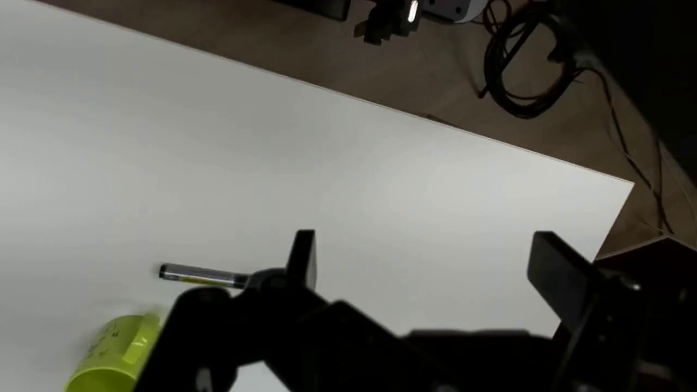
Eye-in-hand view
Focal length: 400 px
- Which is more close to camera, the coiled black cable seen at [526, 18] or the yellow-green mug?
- the yellow-green mug
